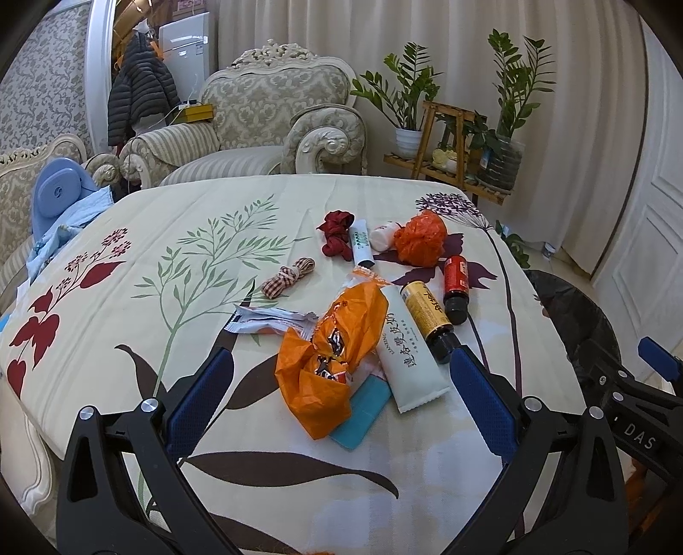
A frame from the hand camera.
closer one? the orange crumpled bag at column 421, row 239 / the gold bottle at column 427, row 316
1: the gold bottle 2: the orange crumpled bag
1

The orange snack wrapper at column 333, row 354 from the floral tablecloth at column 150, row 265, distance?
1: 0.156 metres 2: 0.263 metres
2

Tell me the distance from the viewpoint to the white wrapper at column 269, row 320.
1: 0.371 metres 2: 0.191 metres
2

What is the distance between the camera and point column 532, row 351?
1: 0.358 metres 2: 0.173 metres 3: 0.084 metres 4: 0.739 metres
2

